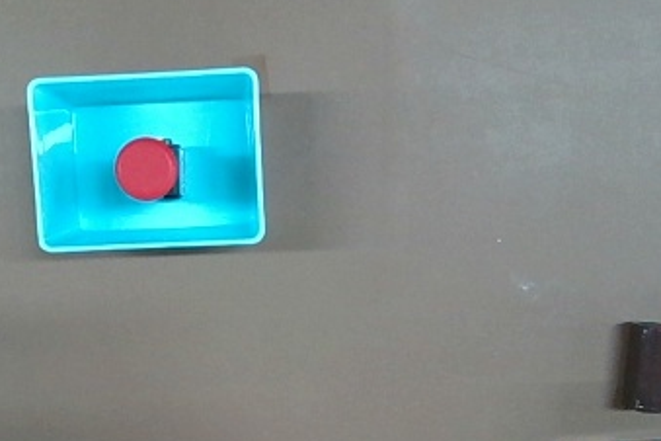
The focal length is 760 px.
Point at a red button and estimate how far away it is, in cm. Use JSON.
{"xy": [149, 168], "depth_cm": 46.6}
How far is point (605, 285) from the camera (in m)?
0.548
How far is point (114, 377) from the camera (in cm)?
56.7
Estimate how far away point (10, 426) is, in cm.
57.4
